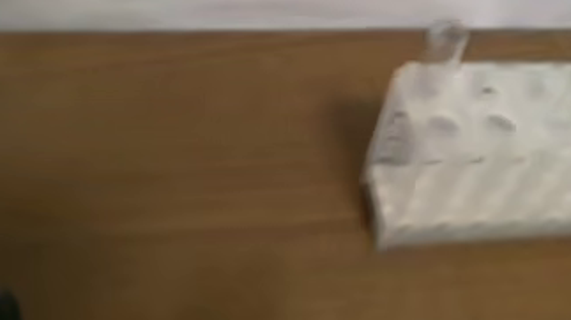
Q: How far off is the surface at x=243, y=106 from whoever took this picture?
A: 391 millimeters
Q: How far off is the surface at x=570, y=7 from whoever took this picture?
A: 454 millimeters
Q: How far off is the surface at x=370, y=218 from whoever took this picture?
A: 343 millimeters
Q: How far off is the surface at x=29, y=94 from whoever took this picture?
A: 382 millimeters
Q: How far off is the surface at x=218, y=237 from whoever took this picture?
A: 327 millimeters
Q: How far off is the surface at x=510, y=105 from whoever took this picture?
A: 281 millimeters
